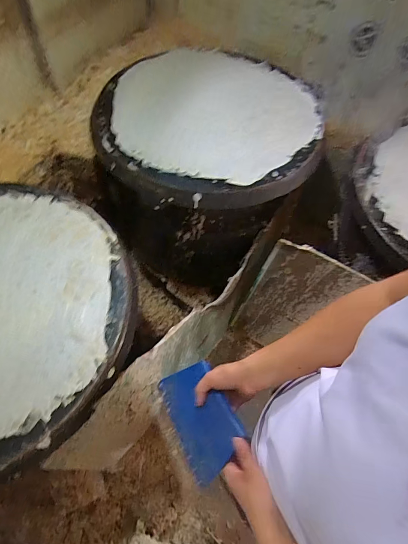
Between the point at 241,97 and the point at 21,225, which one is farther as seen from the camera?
the point at 241,97

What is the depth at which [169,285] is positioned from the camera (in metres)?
1.161

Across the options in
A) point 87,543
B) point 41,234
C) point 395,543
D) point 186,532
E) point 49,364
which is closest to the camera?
point 395,543

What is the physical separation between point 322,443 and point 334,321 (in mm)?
172

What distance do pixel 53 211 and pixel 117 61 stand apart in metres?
0.656

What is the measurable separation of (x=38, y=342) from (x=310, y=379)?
17.67 inches

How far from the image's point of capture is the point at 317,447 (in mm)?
263

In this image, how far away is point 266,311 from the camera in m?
1.056

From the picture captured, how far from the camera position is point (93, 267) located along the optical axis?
0.598m

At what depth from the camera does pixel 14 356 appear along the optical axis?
0.498 m

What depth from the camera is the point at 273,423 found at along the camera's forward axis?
0.385 m

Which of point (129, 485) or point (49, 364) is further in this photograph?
point (129, 485)

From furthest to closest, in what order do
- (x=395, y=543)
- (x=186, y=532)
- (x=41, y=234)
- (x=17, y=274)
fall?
(x=186, y=532) → (x=41, y=234) → (x=17, y=274) → (x=395, y=543)

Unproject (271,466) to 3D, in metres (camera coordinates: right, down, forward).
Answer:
(0.083, 0.241, 0.358)

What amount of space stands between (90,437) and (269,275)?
25.23 inches

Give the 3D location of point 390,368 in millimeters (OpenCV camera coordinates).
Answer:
(135, 72, 226)

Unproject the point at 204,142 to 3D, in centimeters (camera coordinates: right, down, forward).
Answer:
(-0.3, -32.1, 82.5)

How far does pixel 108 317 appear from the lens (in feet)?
1.814

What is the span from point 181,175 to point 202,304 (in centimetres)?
51.5

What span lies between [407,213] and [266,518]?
693 mm

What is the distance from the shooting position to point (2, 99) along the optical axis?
0.884 metres

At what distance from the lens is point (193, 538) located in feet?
3.019

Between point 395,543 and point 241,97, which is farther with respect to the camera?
point 241,97
